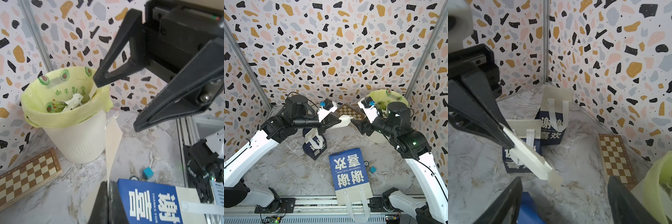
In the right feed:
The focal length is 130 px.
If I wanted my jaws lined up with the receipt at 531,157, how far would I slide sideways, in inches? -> Roughly 1.3 in to the left for the receipt at 531,157.
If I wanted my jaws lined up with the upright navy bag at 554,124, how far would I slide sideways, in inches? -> Roughly 2.1 in to the left for the upright navy bag at 554,124.
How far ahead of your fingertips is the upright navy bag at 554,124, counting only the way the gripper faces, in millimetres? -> About 372 mm.
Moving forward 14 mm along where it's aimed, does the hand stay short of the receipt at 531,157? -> yes
